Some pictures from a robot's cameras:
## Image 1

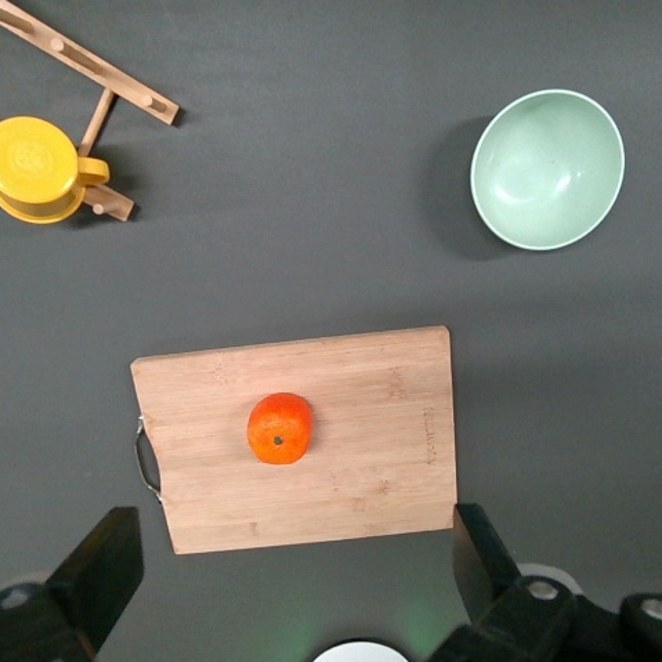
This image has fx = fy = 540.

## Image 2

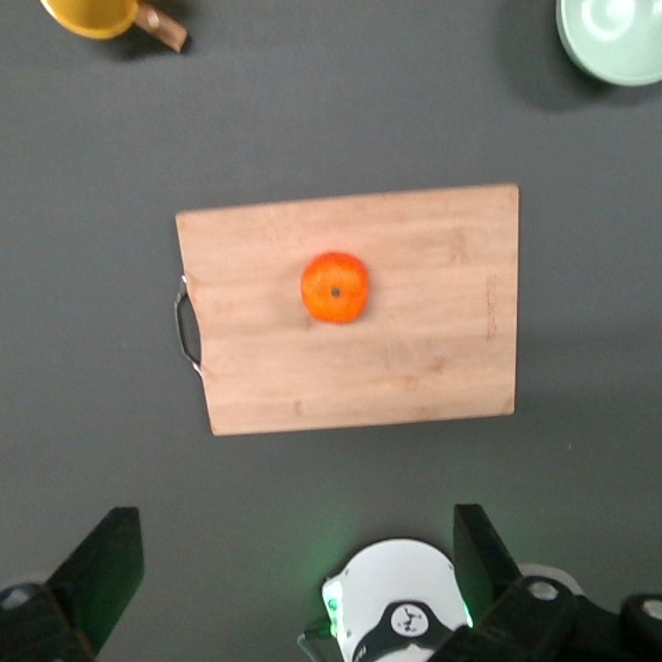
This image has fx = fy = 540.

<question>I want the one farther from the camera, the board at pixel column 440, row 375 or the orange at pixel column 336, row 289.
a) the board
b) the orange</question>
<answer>a</answer>
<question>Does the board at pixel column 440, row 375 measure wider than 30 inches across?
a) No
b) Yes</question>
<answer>a</answer>
